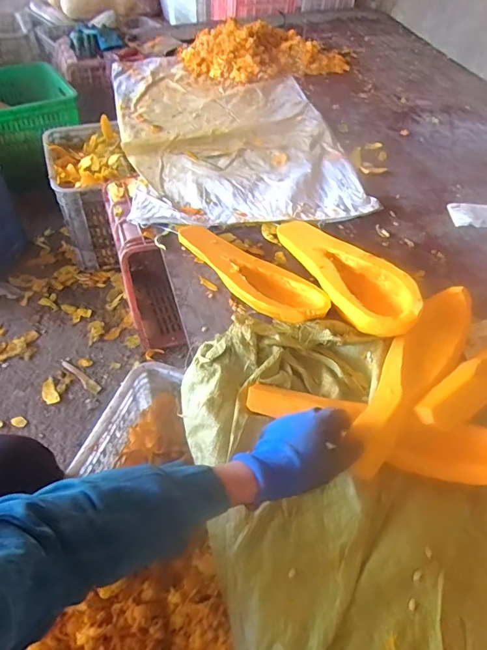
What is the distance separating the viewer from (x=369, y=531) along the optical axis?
0.523 metres

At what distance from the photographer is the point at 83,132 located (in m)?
1.436

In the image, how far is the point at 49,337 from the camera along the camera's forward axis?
121.2 cm

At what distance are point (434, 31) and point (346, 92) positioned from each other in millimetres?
695

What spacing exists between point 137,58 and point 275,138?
0.783m

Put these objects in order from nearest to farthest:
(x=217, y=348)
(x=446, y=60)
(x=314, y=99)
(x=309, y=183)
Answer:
1. (x=217, y=348)
2. (x=309, y=183)
3. (x=314, y=99)
4. (x=446, y=60)

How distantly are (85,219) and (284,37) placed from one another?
980 millimetres

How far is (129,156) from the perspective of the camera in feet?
3.752

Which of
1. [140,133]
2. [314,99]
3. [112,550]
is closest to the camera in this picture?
[112,550]

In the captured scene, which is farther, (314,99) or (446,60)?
(446,60)

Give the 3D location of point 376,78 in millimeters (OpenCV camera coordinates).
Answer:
(463, -857, 1509)

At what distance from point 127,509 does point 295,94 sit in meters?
1.380

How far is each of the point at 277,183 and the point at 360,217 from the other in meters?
0.218

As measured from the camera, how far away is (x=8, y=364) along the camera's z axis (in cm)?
112.2

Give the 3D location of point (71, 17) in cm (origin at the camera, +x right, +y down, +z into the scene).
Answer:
(-86.6, -155.2, 218.9)

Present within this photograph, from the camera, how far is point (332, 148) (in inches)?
46.36

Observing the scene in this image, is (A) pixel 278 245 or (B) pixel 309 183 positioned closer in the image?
(A) pixel 278 245

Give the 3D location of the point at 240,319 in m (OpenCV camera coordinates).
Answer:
(-0.005, -0.009, 0.708)

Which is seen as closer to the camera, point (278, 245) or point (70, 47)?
point (278, 245)

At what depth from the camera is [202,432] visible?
2.071ft

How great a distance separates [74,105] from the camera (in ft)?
5.373

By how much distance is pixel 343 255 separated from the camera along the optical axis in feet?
2.616

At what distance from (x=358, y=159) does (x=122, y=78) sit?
35.39 inches
